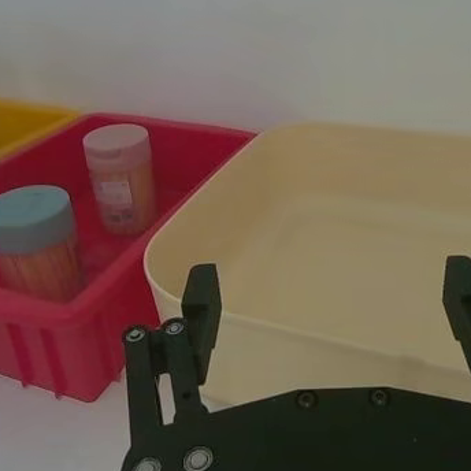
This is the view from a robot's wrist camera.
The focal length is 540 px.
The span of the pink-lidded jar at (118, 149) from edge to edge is 46 mm.
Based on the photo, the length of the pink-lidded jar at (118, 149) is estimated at 89 mm.
